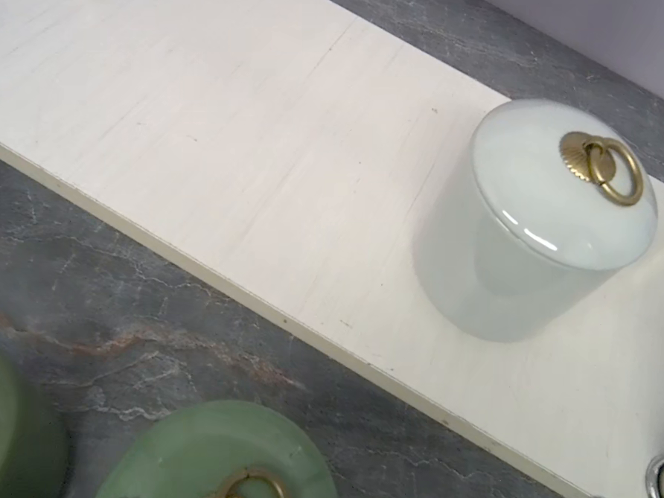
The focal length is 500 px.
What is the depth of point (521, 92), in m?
0.442
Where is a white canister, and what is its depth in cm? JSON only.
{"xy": [540, 218], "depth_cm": 17.2}
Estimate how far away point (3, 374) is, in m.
0.178
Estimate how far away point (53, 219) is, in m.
0.288
